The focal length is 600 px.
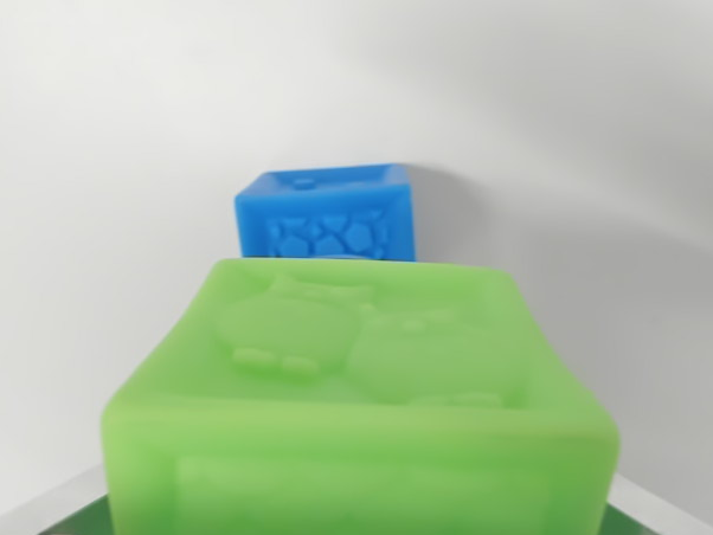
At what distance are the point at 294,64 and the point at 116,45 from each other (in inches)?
2.51

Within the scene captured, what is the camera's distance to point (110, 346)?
25.2 cm

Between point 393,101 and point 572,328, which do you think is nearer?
point 393,101

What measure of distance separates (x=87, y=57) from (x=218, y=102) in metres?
0.049

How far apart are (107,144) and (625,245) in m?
0.203

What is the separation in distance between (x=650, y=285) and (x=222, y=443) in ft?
0.713

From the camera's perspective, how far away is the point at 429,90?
22.0 cm

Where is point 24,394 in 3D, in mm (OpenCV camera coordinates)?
(-141, 54, 259)

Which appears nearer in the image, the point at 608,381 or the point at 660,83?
the point at 660,83

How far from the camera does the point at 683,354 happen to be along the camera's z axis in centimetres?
24.7

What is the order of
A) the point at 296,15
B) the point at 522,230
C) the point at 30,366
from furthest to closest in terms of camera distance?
the point at 30,366, the point at 522,230, the point at 296,15

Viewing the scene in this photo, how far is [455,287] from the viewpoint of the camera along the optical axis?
9.8 centimetres

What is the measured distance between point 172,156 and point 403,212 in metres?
0.099

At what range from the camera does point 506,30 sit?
0.700ft

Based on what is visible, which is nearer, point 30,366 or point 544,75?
point 544,75

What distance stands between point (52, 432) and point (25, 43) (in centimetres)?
15.9

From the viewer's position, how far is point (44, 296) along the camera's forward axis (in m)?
0.246

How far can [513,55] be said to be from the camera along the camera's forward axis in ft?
0.708

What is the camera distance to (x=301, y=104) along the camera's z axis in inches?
8.76

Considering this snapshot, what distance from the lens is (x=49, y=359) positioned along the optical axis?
0.254 meters

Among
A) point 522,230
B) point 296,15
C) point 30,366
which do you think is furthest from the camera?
point 30,366

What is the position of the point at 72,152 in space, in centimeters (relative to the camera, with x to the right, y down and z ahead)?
(-10.7, -4.3, 22.9)

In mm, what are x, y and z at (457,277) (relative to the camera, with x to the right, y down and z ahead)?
(17, 2, 100)
